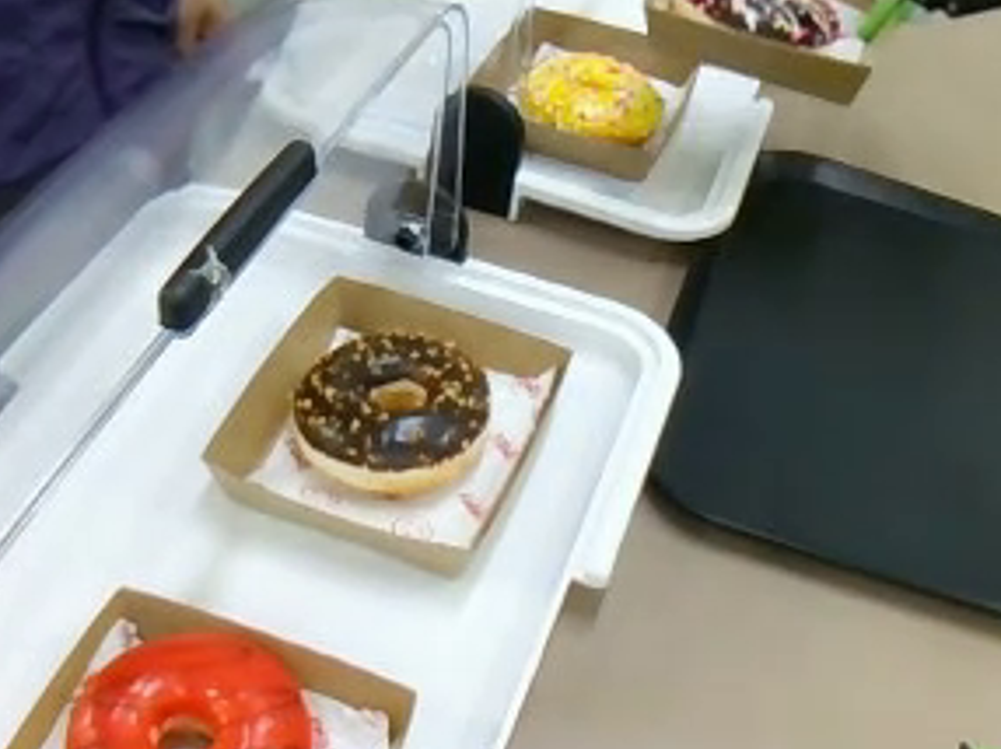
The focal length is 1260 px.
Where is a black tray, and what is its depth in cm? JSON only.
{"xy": [897, 411], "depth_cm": 67.9}
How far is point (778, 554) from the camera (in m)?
0.596
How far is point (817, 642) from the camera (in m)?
0.564
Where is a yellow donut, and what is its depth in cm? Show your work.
Pixel: (593, 96)
Edges: (522, 81), (663, 109)
Size in pixels = √((663 − 522)² + (109 − 81)²) = 144 px
Actual size ≈ 9.3 cm
Depth = focal length × actual size ÷ size in pixels = 1260 × 9.3 ÷ 144 = 81.4 cm
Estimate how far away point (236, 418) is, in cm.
55.9
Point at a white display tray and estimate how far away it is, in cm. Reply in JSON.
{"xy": [134, 516], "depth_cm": 54.5}
